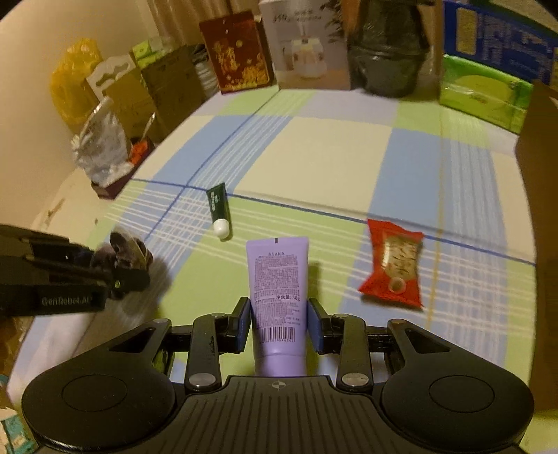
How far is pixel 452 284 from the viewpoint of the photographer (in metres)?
0.17

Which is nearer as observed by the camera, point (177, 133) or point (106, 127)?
point (177, 133)

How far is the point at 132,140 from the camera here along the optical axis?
938 mm

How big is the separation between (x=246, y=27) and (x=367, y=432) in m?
0.50

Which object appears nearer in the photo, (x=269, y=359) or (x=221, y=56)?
(x=269, y=359)

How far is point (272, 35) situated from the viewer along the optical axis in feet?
1.10

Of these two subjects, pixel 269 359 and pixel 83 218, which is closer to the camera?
pixel 269 359

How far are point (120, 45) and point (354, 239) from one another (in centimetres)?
180.0

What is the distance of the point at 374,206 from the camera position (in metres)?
0.23

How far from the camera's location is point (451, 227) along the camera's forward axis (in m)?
0.20

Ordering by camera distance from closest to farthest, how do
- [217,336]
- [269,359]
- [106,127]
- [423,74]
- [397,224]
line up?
[217,336] → [269,359] → [397,224] → [423,74] → [106,127]

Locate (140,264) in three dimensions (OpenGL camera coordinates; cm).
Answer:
(-10.9, -1.7, -19.1)

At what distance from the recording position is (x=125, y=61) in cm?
95.3

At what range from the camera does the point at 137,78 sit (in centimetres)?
76.0

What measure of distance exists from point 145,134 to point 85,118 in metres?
0.48

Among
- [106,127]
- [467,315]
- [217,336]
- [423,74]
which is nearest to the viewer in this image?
[217,336]

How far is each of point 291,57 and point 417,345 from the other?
452 mm

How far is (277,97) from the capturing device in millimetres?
403

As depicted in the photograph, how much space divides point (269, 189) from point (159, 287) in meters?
0.15

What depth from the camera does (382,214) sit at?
0.733 ft

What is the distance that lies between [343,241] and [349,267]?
0.03m

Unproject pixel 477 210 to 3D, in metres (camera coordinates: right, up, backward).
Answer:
(0.200, 0.032, -0.202)

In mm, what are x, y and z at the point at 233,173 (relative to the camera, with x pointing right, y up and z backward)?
(-50, 82, -300)
